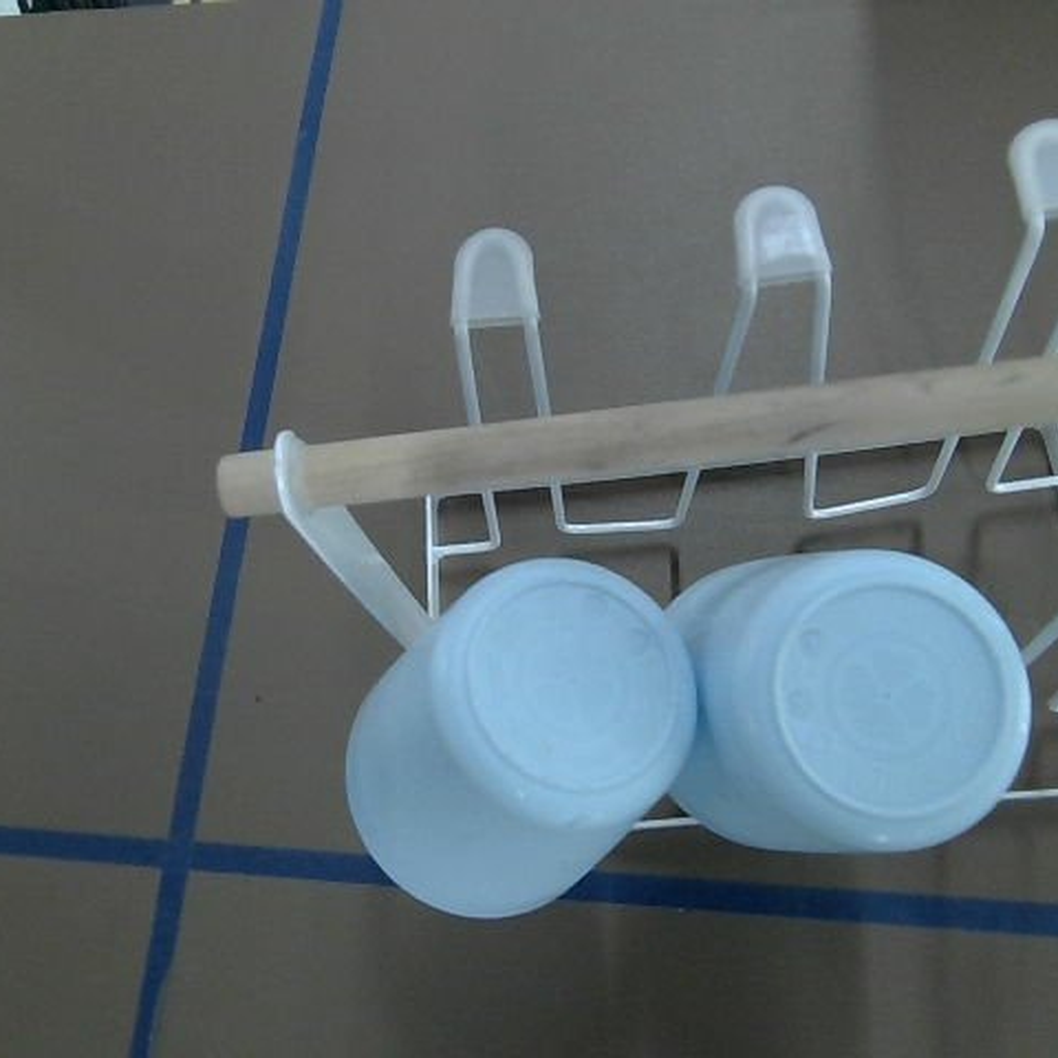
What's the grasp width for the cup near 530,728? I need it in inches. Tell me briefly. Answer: The cup near 530,728 is roughly 2in across.
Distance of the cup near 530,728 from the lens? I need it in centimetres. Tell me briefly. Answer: From the viewpoint of this photo, the cup near 530,728 is 20cm away.
